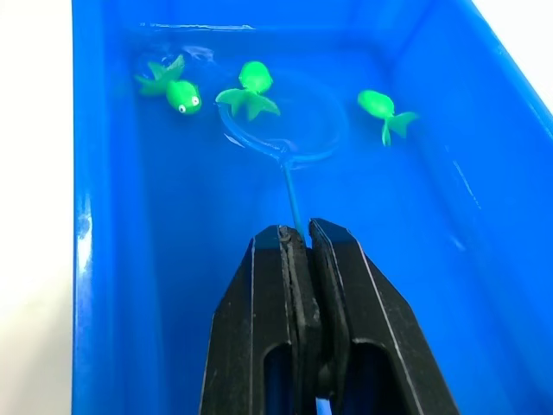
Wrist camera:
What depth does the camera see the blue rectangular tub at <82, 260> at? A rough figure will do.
3 inches
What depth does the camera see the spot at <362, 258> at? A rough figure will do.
3 inches
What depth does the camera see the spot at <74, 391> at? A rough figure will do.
3 inches
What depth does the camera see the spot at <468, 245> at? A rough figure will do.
7 inches
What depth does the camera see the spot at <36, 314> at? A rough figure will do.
5 inches
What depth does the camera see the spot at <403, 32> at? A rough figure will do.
8 inches
